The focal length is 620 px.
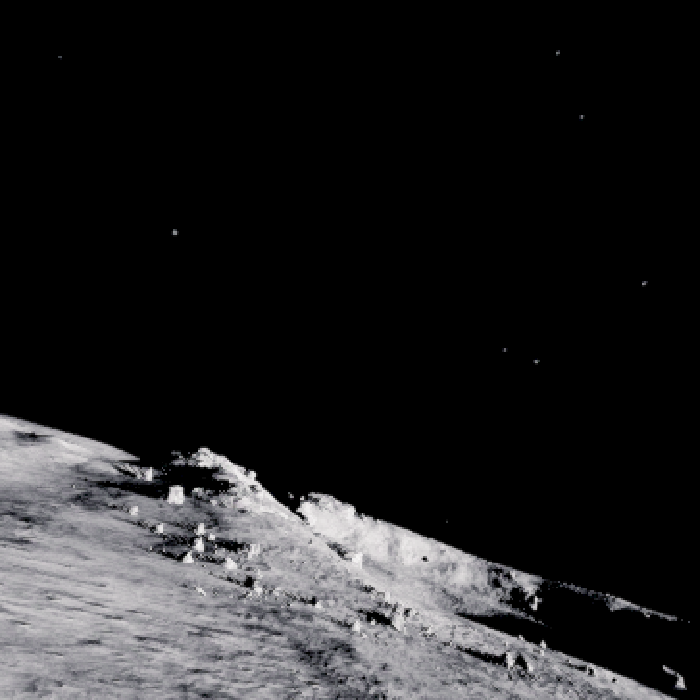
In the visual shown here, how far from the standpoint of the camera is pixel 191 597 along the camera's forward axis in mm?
32102

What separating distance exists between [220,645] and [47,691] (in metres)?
12.0

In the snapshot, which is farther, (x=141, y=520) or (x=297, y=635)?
(x=141, y=520)

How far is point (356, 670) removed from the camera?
85.2ft

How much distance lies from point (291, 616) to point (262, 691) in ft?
78.7

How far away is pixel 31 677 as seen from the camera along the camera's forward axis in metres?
9.92

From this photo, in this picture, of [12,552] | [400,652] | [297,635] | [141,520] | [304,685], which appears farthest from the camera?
[141,520]

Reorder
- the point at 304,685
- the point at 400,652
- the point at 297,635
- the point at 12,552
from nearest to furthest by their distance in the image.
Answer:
the point at 304,685 < the point at 12,552 < the point at 297,635 < the point at 400,652

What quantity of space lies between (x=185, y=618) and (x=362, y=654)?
12361 millimetres

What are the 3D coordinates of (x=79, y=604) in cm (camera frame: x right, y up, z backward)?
(-883, -840, -1866)

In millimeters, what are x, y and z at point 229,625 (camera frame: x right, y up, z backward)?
(-5485, -12681, -26082)

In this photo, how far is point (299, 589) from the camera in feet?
189

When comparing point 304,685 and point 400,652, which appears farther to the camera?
point 400,652

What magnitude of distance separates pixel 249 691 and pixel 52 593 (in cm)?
801

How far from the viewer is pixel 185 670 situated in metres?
15.1

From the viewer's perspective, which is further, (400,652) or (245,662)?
(400,652)

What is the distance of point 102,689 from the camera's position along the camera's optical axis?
35.7ft

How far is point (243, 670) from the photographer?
17774 mm

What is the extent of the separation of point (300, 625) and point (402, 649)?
34.7 ft

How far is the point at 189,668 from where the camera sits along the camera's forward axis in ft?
50.8

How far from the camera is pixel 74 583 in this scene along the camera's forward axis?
23.0 metres

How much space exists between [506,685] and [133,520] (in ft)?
155

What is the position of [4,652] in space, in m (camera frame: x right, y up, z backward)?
(-6.65, -5.86, -10.80)
